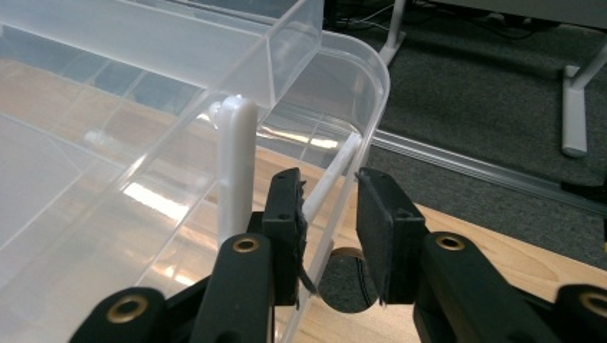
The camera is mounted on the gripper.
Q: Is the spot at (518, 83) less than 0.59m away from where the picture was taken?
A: No
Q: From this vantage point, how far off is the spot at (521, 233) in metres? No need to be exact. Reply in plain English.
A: The scene depth at the spot at (521, 233) is 0.9m.
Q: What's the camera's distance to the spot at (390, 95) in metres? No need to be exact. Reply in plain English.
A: Seen from the camera, the spot at (390, 95) lies at a depth of 1.3m.
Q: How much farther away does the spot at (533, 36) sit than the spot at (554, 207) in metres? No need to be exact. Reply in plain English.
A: Relative to the camera, the spot at (533, 36) is deeper than the spot at (554, 207) by 0.5m.
